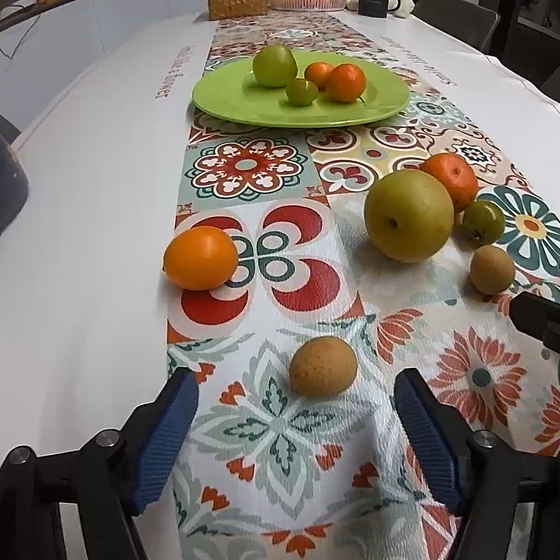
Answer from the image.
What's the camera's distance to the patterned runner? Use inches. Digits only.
5.1
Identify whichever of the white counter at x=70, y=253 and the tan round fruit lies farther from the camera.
white counter
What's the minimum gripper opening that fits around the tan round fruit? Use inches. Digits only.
1.1
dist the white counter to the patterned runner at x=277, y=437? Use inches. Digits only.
7.1
